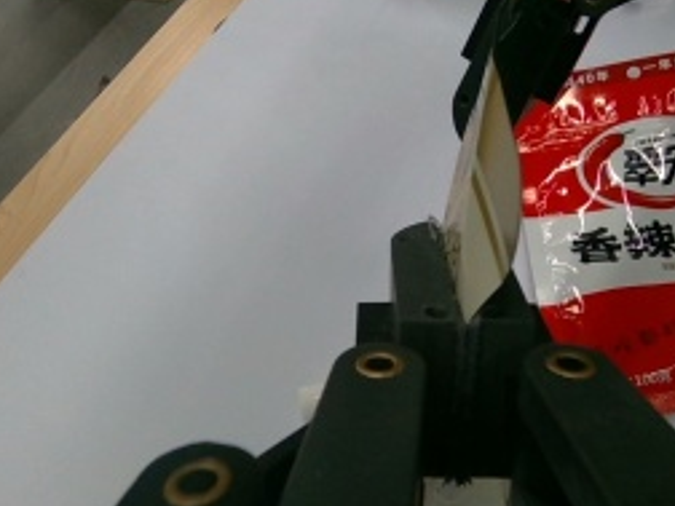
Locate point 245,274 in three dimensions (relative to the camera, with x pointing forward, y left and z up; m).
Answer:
(0.362, 0.056, -0.013)

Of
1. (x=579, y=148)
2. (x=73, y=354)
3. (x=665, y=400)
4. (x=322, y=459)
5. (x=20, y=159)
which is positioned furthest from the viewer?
(x=20, y=159)

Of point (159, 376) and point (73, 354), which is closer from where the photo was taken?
point (159, 376)

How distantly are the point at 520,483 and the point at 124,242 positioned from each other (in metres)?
0.369

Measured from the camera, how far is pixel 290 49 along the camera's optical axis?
0.461 m

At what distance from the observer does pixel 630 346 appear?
0.257 metres

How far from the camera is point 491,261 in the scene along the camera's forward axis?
9.4 centimetres

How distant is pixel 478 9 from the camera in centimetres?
43.0

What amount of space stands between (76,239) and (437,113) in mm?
264

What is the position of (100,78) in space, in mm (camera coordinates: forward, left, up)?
(1567, 622, 460)

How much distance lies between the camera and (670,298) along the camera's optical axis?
0.263 meters

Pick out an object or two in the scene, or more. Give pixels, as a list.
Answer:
- packet (478, 204)

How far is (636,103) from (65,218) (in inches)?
15.44

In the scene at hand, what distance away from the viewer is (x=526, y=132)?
1.163 feet

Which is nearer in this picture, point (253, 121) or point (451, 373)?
point (451, 373)

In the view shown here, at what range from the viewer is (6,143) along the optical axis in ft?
5.010

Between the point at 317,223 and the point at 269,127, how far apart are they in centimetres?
9.8

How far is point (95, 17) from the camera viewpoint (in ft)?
5.695
